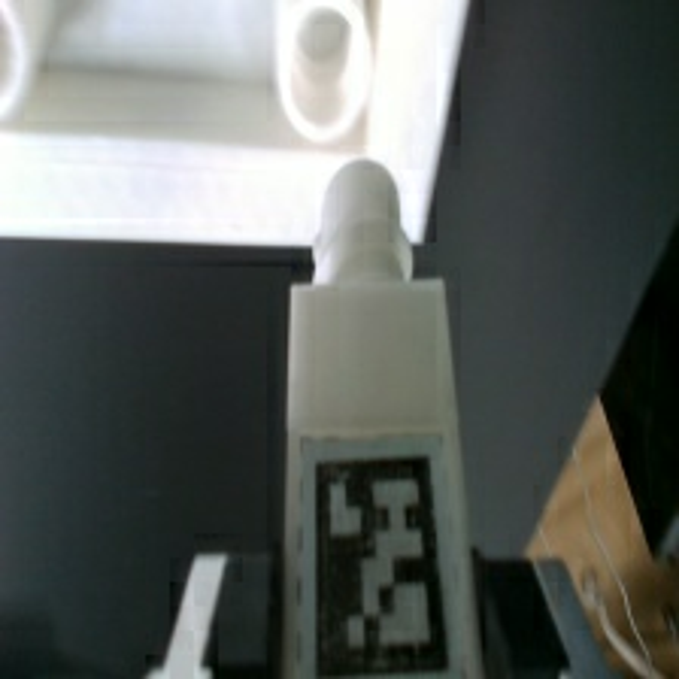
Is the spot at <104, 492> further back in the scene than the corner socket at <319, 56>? Yep.
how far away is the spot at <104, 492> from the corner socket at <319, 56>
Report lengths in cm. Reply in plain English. The corner socket at <319, 56> and the spot at <104, 492> are 21.4 cm apart.
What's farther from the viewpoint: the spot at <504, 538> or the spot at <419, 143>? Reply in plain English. Ranking the spot at <504, 538> and the spot at <419, 143> by depth, the farther comes out as the spot at <504, 538>.
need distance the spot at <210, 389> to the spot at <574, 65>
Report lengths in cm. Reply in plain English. The distance separating the spot at <210, 389> and the spot at <574, 65> is roughly 20.3 cm.
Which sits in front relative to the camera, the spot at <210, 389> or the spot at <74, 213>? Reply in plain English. Of the two, the spot at <210, 389> and the spot at <74, 213>, the one nearest the camera is the spot at <74, 213>.
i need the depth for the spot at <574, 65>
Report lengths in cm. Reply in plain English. From the lens, the spot at <574, 65> is about 20.7 cm away.
